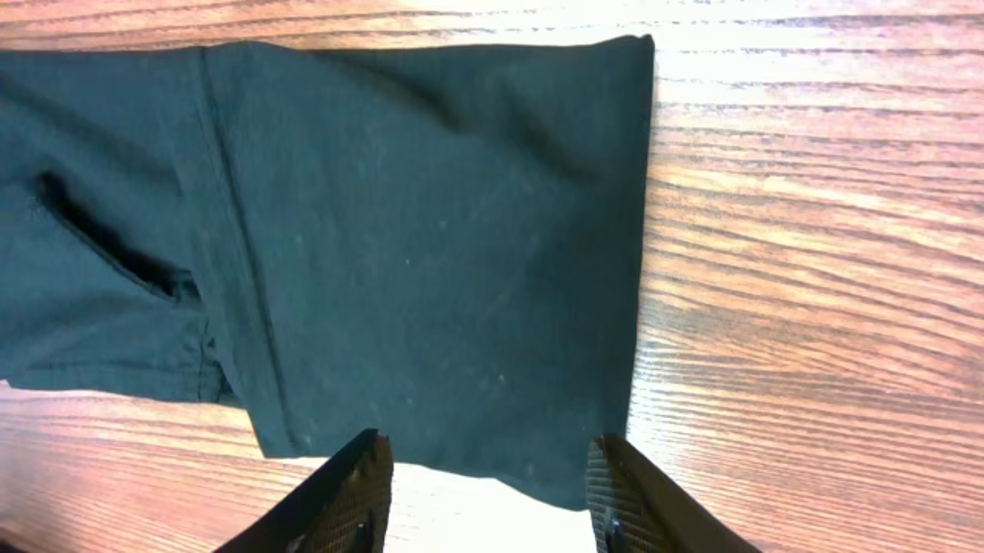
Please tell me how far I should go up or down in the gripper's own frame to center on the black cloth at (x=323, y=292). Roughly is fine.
22 millimetres down

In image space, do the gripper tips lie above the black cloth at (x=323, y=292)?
no

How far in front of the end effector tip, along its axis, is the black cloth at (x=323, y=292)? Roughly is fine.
114 millimetres

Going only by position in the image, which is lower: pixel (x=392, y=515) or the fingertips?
pixel (x=392, y=515)

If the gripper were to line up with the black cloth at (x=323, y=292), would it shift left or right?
left

